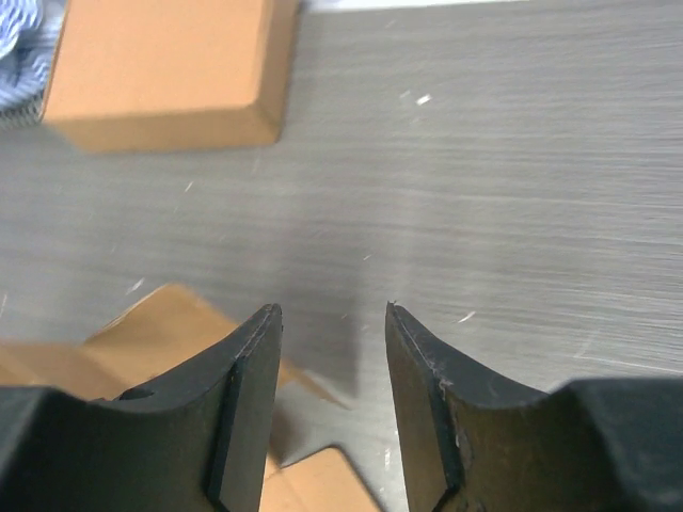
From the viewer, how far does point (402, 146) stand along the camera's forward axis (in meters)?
0.399

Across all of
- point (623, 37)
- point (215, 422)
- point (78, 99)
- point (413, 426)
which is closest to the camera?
point (215, 422)

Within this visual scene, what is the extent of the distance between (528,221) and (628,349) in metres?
0.124

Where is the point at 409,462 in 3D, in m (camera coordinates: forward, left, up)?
(0.103, -0.018, -0.050)

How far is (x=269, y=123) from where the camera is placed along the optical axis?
1.334 ft

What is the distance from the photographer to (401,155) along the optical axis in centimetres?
39.8

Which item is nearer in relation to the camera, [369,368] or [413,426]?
[413,426]

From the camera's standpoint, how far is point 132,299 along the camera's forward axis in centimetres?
44.7

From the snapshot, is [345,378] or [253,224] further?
[253,224]

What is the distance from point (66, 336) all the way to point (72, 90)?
0.881 feet

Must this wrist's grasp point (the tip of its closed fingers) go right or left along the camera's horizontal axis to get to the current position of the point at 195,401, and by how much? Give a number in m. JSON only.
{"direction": "left", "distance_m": 0.020}

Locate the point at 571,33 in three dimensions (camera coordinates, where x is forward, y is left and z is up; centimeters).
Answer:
(37.7, -21.4, 20.7)

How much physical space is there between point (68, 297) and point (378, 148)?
381 mm

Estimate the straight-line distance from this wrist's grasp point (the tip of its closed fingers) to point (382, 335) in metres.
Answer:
0.230

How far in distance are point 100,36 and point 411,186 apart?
372 mm

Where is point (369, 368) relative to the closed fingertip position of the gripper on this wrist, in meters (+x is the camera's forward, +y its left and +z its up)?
(0.218, -0.032, -0.077)

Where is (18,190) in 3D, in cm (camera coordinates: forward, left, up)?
(52.5, 40.2, 8.9)

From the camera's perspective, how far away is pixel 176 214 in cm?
45.3

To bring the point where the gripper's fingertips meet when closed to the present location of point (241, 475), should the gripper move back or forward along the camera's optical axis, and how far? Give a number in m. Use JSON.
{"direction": "back", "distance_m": 0.060}

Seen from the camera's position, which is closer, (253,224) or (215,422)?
(215,422)

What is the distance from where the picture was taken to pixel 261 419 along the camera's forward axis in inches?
4.37

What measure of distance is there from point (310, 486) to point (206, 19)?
452 mm

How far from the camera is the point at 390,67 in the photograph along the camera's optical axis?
0.419m

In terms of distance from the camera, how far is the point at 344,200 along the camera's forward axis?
1.328ft

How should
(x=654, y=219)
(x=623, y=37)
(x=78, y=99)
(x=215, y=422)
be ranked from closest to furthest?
(x=215, y=422)
(x=654, y=219)
(x=623, y=37)
(x=78, y=99)

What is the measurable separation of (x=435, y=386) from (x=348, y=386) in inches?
12.01

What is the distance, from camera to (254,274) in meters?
0.415
